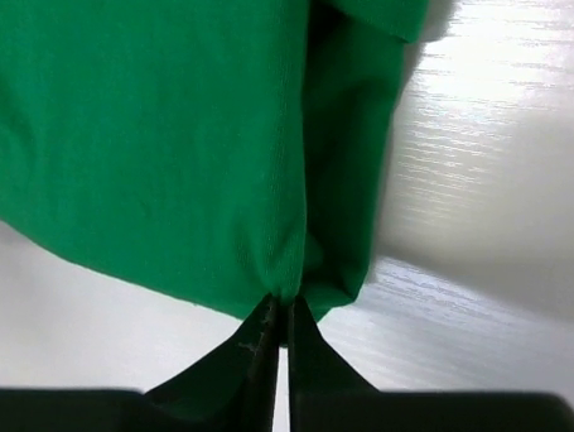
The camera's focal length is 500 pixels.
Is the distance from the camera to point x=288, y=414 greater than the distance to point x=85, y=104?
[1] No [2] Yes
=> 1
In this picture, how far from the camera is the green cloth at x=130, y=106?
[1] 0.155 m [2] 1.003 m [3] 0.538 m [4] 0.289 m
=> 1
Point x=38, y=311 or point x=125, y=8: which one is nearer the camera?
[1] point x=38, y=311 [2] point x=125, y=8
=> 2
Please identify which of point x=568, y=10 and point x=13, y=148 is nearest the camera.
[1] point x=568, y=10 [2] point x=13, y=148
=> 1
